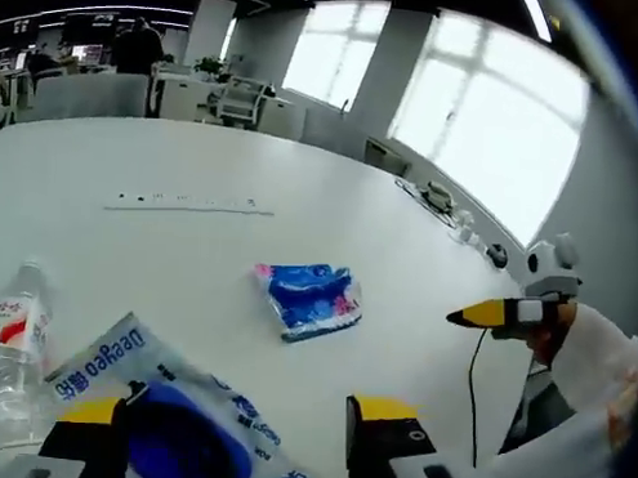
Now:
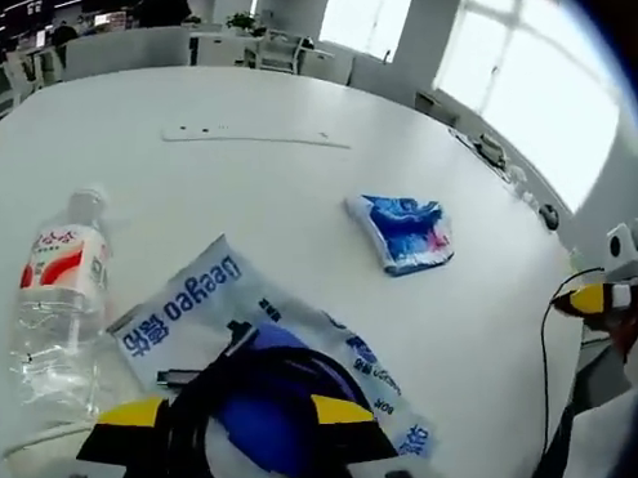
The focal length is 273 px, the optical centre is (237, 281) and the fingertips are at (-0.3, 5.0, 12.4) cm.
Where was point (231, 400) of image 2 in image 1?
[131, 437]
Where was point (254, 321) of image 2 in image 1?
[150, 381]
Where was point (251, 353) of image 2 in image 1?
[143, 405]
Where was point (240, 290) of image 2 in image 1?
[144, 356]
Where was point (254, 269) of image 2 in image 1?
[157, 339]
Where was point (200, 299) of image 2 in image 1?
[112, 361]
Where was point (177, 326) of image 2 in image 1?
[95, 380]
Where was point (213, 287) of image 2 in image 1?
[121, 353]
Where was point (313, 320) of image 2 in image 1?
[203, 381]
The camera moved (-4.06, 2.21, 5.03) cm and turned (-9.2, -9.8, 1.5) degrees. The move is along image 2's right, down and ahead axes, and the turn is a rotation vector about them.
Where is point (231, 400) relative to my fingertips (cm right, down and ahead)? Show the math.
Same point in image 1: (131, 437)
Lens distortion: too large to triangulate
Depth by eye ≈ 12.8 cm
Right of the camera ≈ -0.3 cm
Down from the camera ≈ 6.0 cm
Offset = (right, down, depth) − fingertips = (-0.3, 6.0, 12.8) − (-0.3, 5.0, 12.4) = (0.0, 1.0, 0.4) cm
Is that point where the fingertips would close? yes
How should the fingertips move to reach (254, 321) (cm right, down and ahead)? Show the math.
Same point in image 1: (150, 381)
Lens distortion: too large to triangulate
Depth by eye ≈ 17.2 cm
Right of the camera = (x − centre x) × depth ÷ focal length = (254 − 237) × 17.2 ÷ 273 = 1.1 cm
Down from the camera = (y − centre y) × depth ÷ focal length = (321 − 281) × 17.2 ÷ 273 = 2.5 cm
Offset = (right, down, depth) − fingertips = (1.1, 2.5, 17.2) − (-0.3, 5.0, 12.4) = (1.4, -2.5, 4.8) cm
Is that point where the fingertips would close? no
